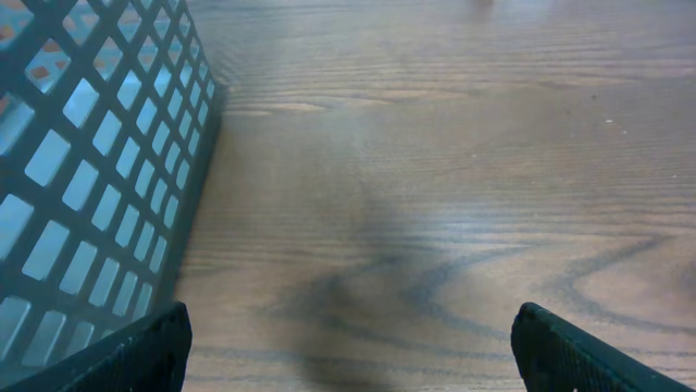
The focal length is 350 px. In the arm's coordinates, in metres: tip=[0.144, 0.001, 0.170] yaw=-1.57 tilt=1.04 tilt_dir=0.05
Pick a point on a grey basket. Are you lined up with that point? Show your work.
Grey basket: at (110, 110)
Where the gripper would land if lowered straight down: (371, 387)
Gap right in the image ~ -0.145 m
Gap up in the image ~ 0.127 m
Image right, in the arm's axes = (cos(yaw), sin(yaw)) = (cos(-1.57), sin(-1.57)) = (0.001, -1.000)
Image up, in the arm's axes = (-sin(yaw), cos(yaw)) = (1.000, 0.001)
Move = gap right * image right + gap up * image up = -0.145 * (0.001, -1.000) + 0.127 * (1.000, 0.001) = (0.127, 0.145) m
Target = tip + move = (0.144, 0.001) + (0.127, 0.145) = (0.271, 0.146) m
Distance to move = sqrt(0.127**2 + 0.145**2) = 0.193 m
Lined up (within 0.02 m)? 0.193 >= 0.02, so no
